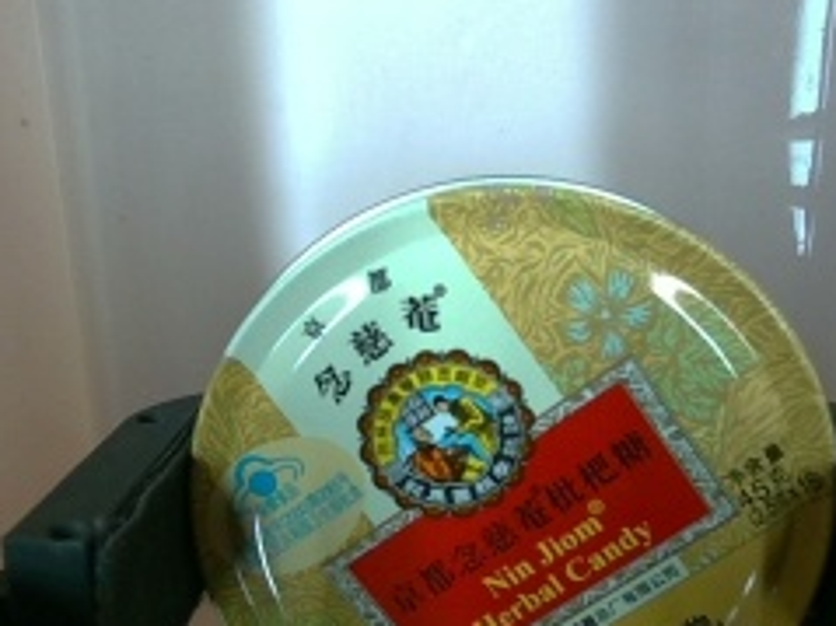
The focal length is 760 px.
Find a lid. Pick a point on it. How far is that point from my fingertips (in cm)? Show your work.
Where the fingertips would meet: pixel (485, 435), depth ≈ 11.2 cm
Lid: pixel (515, 435), depth ≈ 7.0 cm
Forward = object depth - fingertip depth = 7.0 - 11.2 = -4.2 cm
Right of the fingertips ≈ -0.1 cm
Down from the fingertips ≈ -0.2 cm
Distance = √(forward² + right² + down²) = √((-4.2)² + (-0.1)² + (-0.2)²) = 4.2 cm
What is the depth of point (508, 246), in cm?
6.7
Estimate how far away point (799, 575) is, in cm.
7.3
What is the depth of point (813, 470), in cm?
7.1
